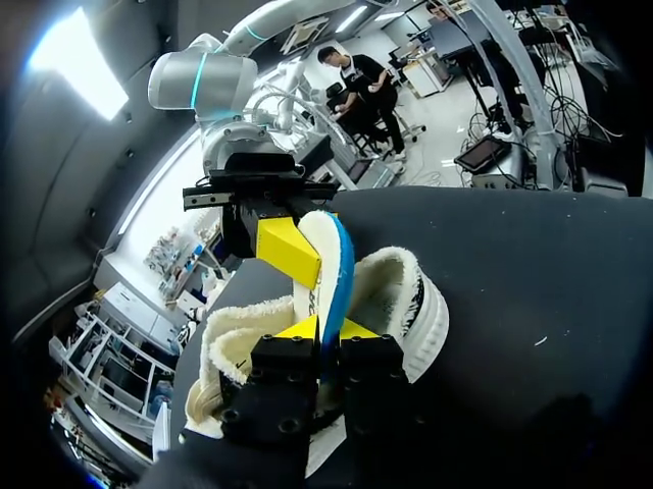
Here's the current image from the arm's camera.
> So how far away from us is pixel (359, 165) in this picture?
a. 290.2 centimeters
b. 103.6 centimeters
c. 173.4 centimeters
c
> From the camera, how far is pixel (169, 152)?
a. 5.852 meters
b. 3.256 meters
b
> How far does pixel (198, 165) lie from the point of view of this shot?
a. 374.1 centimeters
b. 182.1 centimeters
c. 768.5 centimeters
a
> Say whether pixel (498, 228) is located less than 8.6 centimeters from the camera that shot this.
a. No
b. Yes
a
